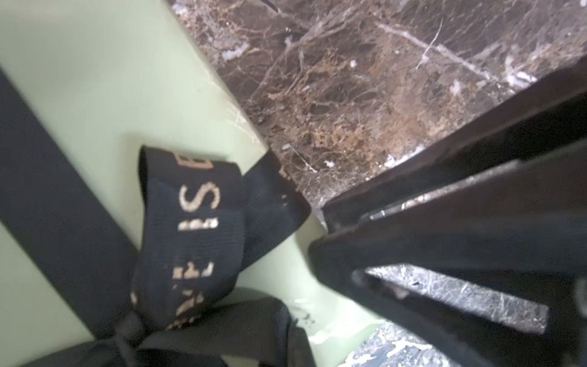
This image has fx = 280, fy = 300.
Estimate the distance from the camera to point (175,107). 9.0cm.
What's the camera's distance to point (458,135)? 8.5cm.
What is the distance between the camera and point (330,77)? 16.6cm.
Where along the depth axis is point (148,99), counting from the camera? 8.8cm.
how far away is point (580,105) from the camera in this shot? 6.8cm.
